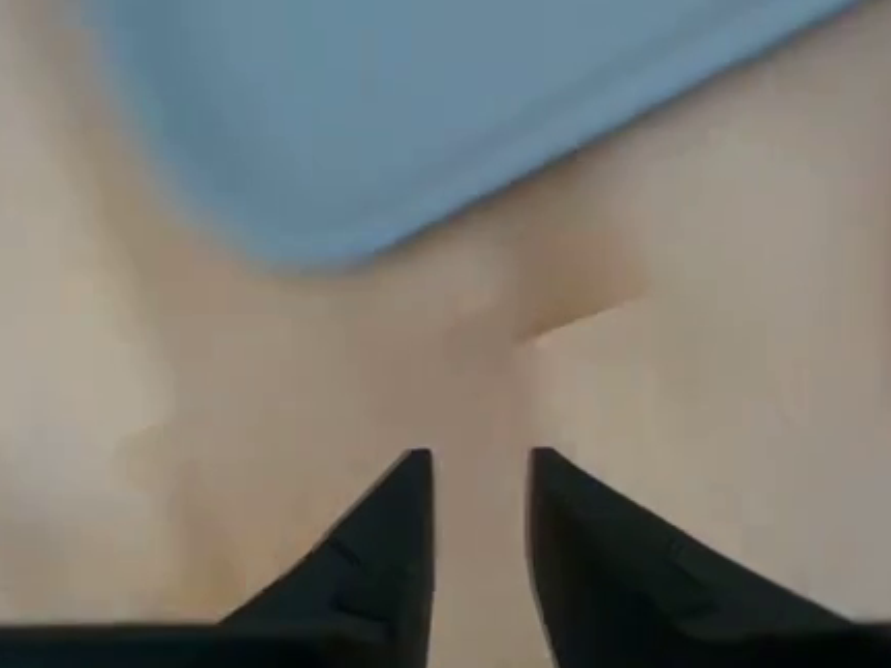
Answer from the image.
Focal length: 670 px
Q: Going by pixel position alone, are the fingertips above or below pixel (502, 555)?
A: above
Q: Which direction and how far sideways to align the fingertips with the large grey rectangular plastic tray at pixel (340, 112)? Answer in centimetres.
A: 3.4 centimetres left
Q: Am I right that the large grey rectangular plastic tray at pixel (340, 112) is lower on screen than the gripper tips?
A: no
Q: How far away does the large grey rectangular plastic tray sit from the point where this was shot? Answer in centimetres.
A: 23.2 centimetres
